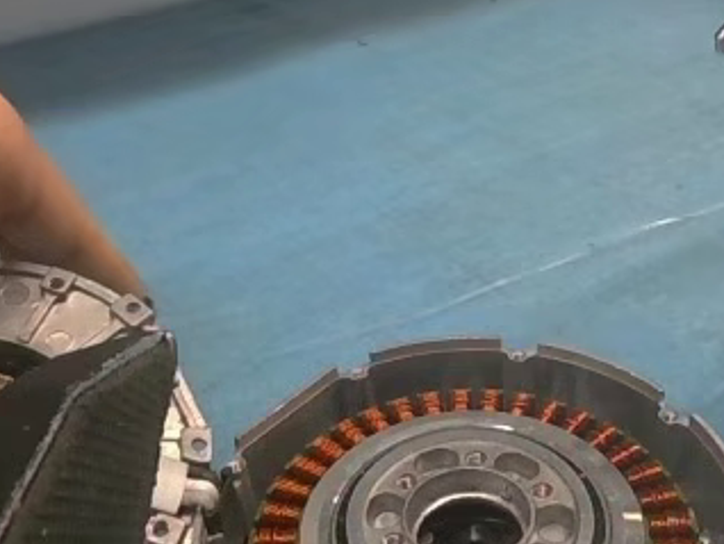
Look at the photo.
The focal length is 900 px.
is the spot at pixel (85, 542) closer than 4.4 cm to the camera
no
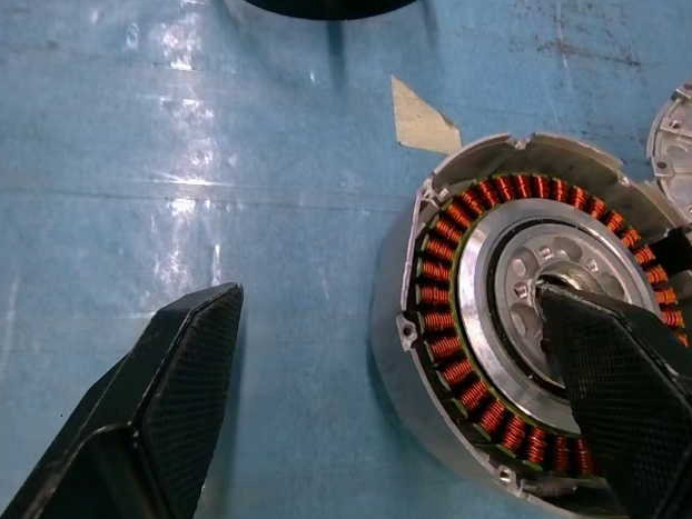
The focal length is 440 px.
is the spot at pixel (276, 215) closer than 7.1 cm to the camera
no
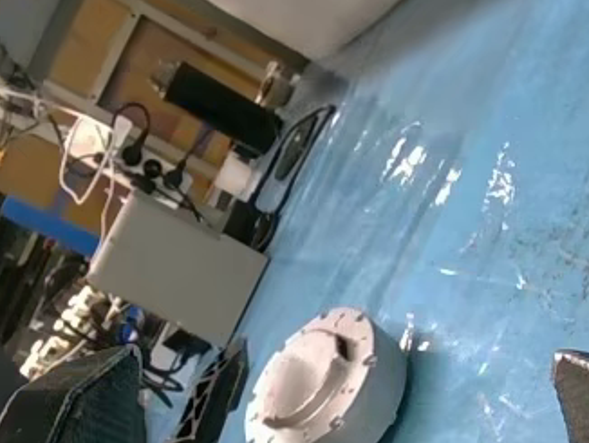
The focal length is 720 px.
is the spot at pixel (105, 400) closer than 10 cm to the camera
yes
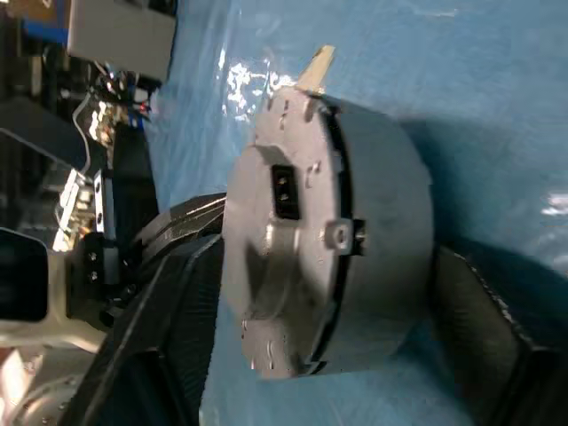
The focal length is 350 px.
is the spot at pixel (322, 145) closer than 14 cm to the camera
yes
